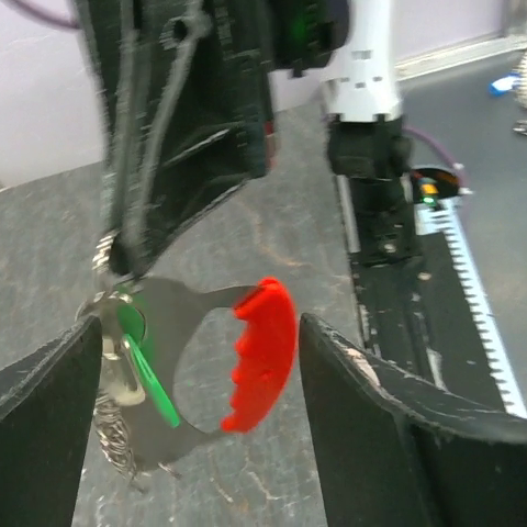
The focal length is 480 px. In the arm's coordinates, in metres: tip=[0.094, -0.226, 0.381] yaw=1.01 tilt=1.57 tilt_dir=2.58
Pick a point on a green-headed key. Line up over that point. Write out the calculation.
Green-headed key: pixel (143, 363)
Spot straight below the gripper: below the picture
Offset right in the picture ≈ -0.019 m
Offset up in the picture ≈ -0.009 m (as if seen from straight overhead; perspective puts the point's pixel above the landing spot)
Picture right, in the arm's axes = (cos(yaw), sin(yaw)) = (cos(1.01), sin(1.01)) = (0.532, 0.847)
Picture up, in the arm's axes = (-sin(yaw), cos(yaw)) = (-0.847, 0.532)
Move = offset right · picture right + offset up · picture up = -0.019 · (0.532, 0.847) + (-0.009) · (-0.847, 0.532) = (-0.002, -0.021) m
Target = tip + move = (0.094, -0.226) + (-0.002, -0.021) = (0.092, -0.247) m
Distance to move = √((-0.002)² + (-0.021)²) = 0.021 m
Already lined up (within 0.02 m)? 0.021 ≥ 0.02, so no
